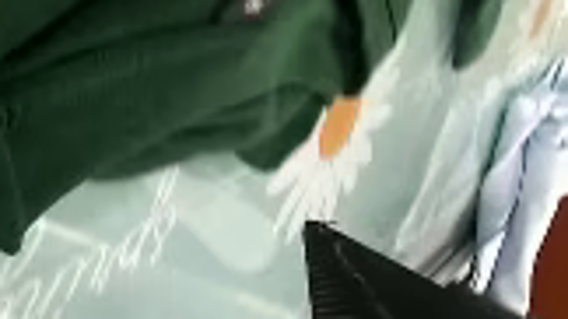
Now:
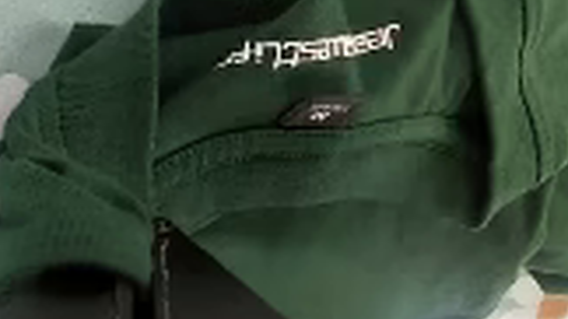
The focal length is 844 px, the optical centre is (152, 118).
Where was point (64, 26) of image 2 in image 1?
out of view
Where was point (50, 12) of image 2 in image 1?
out of view
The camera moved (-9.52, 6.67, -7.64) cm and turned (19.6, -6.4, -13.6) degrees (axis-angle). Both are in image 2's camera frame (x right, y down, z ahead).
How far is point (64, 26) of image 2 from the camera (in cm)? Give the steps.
Same point in image 1: out of view, so can't triangulate
Depth ≈ 19.9 cm
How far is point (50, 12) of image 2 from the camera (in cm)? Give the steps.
Same point in image 1: out of view, so can't triangulate
Depth ≈ 19.6 cm
